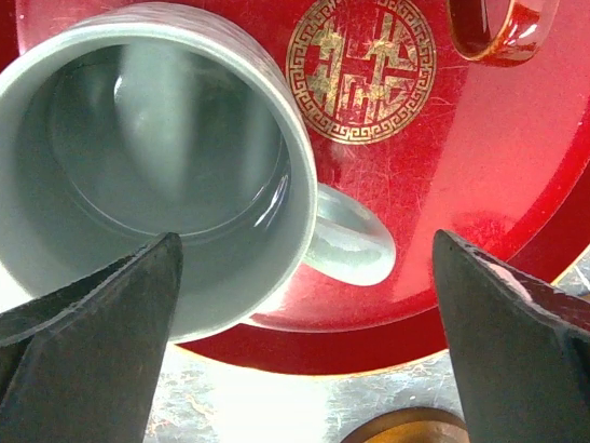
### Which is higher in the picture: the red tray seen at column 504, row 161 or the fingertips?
the red tray seen at column 504, row 161

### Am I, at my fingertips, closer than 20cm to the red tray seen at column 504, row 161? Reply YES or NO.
YES

